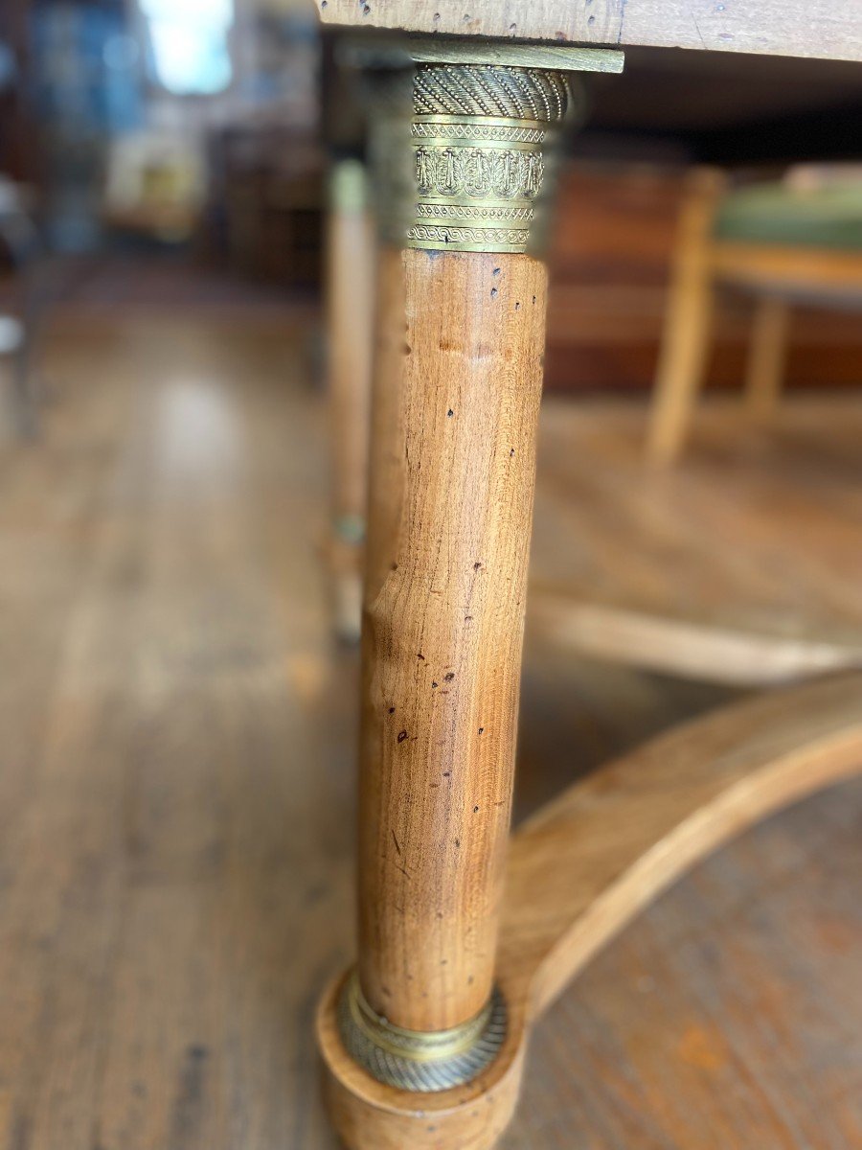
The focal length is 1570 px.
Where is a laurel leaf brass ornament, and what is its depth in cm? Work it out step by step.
Location: (481, 151)
Edge pixels: (458, 248), (501, 67)
Apparent size = √((501 − 458)² + (248 − 67)²) = 186 px
Real size ≈ 8.8 cm
Distance from the camera = focal length × real size / apparent size = 1570 × 8.8 / 186 = 74.3 cm
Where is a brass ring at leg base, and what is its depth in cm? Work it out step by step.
Location: (419, 1046)
Edge pixels: (341, 1035), (498, 1052)
Apparent size = √((498 − 341)² + (1052 − 1035)²) = 158 px
Real size ≈ 8.9 cm
Distance from the camera = focal length × real size / apparent size = 1570 × 8.9 / 158 = 88.4 cm
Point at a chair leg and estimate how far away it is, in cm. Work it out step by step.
Location: (685, 324)
Edge pixels: (665, 462), (708, 171)
Apparent size = √((708 − 665)² + (462 − 171)²) = 294 px
Real size ≈ 50.1 cm
Distance from the camera = focal length × real size / apparent size = 1570 × 50.1 / 294 = 267.5 cm
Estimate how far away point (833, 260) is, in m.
2.246
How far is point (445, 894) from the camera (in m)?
0.847
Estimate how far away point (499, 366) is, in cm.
75.9
